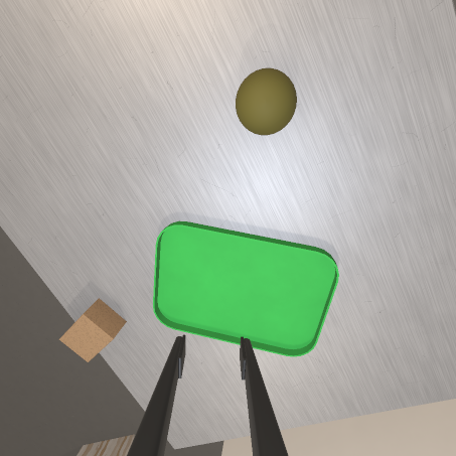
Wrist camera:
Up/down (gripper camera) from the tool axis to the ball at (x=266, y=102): Up.
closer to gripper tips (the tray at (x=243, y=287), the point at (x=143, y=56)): The tray at (x=243, y=287).
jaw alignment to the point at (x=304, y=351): Right: 5.4 in / down: 8.4 in.
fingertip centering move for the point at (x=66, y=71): Left: 7.6 in / up: 7.5 in.
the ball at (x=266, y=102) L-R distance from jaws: Right: 2.0 in.
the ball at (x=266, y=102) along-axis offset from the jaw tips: 7.7 in.
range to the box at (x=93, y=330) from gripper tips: 16.1 in.
